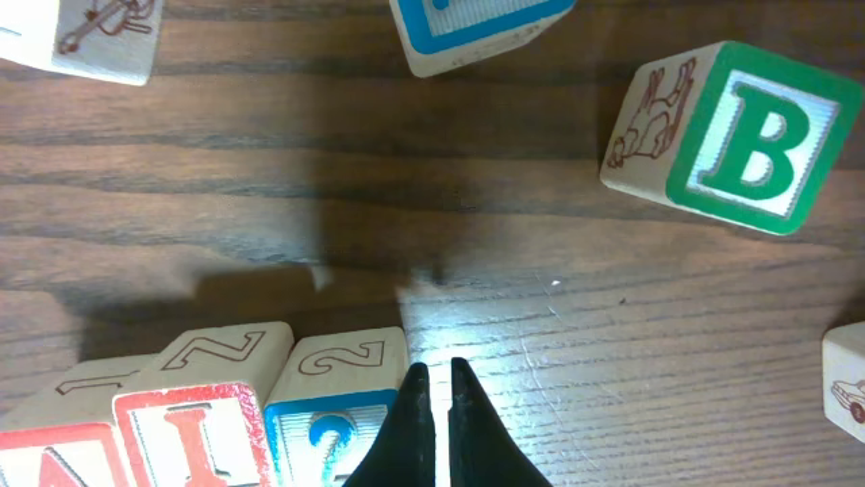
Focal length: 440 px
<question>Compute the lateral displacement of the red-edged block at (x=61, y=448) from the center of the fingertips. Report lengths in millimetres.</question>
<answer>Left by 76 millimetres</answer>
